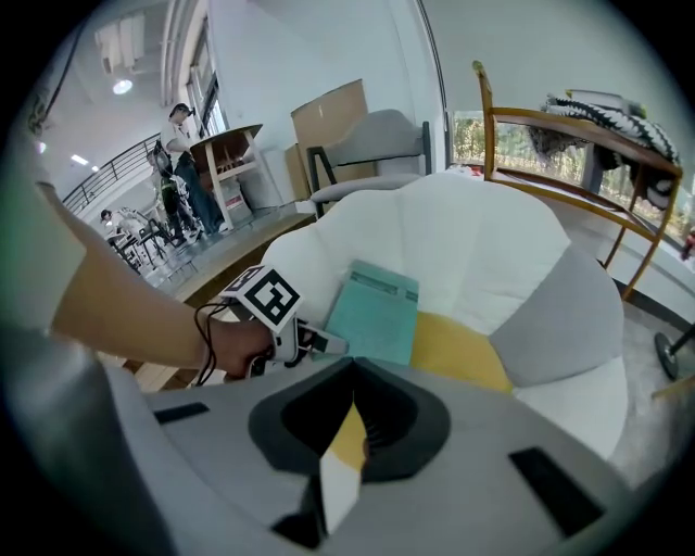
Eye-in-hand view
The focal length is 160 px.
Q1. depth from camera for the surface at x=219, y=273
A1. ~808 millimetres

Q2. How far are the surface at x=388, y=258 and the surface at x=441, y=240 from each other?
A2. ~144 millimetres

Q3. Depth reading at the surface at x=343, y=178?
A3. ~1027 millimetres

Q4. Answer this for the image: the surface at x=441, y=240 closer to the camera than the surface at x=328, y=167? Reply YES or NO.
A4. YES

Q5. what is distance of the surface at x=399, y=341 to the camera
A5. ~301 millimetres

